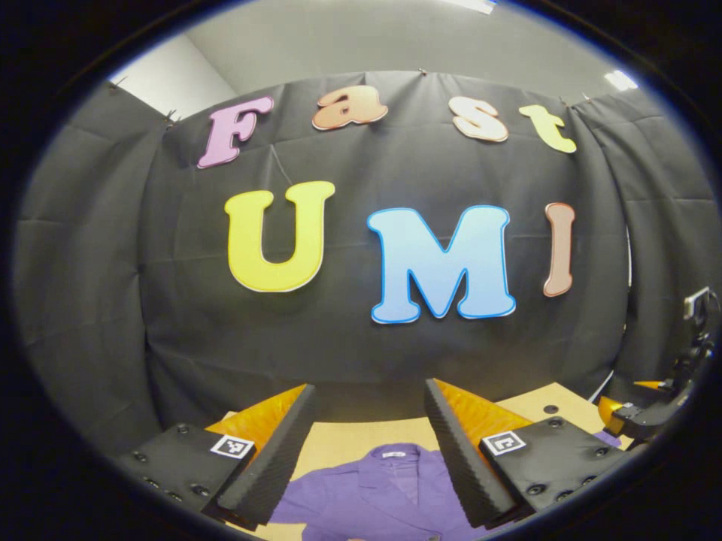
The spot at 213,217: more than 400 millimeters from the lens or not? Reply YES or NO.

YES

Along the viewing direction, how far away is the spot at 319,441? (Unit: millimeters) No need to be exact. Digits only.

533

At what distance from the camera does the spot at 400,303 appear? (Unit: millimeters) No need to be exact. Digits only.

638

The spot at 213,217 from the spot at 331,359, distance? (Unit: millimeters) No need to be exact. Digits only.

658

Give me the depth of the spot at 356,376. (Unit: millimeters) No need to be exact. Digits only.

647

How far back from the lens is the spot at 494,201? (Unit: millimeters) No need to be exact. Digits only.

615

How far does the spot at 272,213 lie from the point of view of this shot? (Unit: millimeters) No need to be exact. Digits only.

700

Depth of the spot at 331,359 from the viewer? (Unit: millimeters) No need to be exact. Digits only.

654

